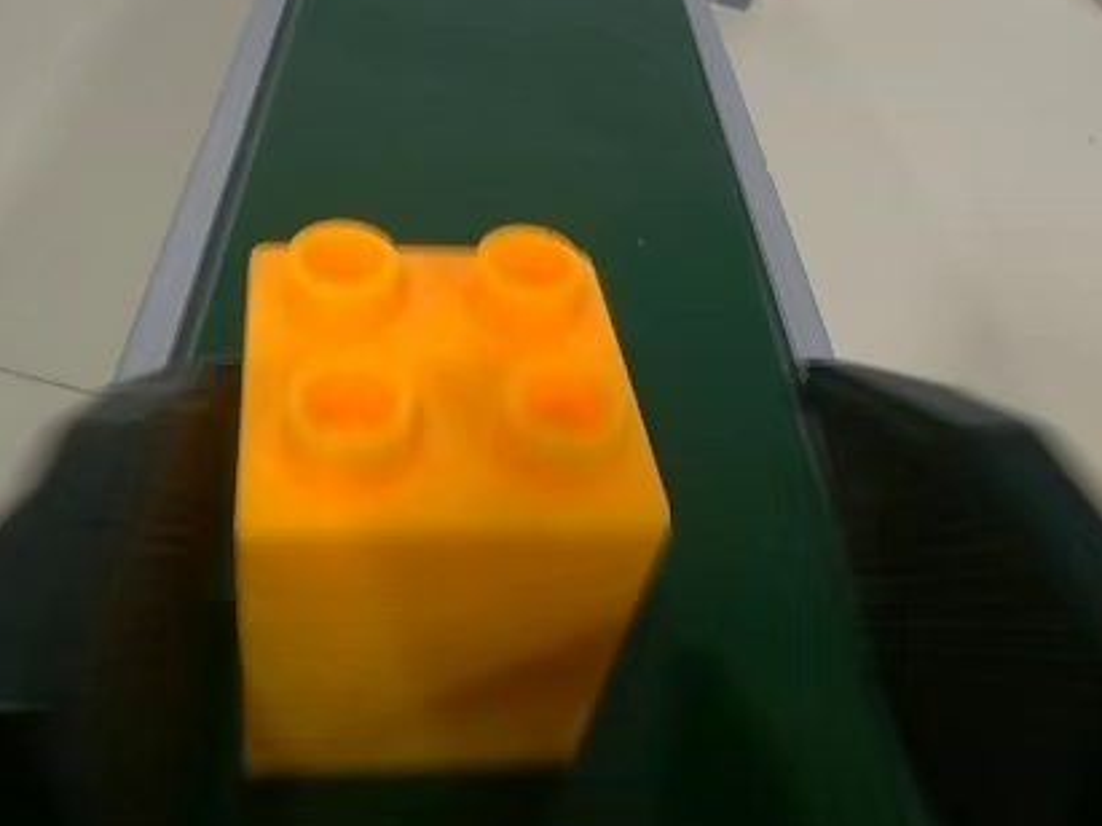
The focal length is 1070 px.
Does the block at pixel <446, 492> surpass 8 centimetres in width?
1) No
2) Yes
1)
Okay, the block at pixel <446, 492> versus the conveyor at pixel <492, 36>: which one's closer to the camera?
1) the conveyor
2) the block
2)
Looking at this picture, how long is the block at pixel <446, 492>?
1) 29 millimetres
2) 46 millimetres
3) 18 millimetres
2)
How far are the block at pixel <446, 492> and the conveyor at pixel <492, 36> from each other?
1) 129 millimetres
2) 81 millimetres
1)
